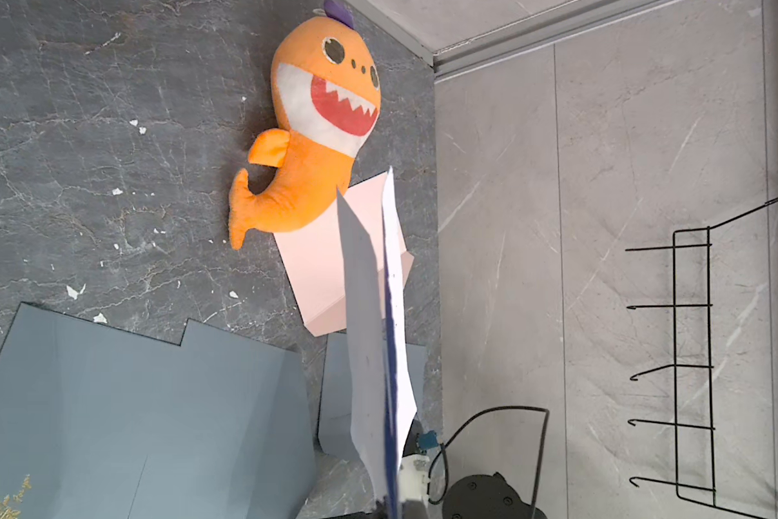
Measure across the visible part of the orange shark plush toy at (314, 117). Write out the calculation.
True span: about 21.2 cm
Edges: (278, 231), (349, 13)
Apparent span = sqrt((349 - 278)^2 + (231 - 13)^2) = 229 px
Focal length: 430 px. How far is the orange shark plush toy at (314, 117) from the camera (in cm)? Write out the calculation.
Distance = focal length * true span / apparent span = 430 * 21.2 / 229 = 39.8 cm
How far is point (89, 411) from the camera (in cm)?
30.7
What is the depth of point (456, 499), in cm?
29.9
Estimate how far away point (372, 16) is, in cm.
60.6
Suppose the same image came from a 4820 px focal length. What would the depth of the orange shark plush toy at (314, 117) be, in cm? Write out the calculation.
Distance = focal length * true span / apparent span = 4820 * 21.2 / 229 = 446.2 cm
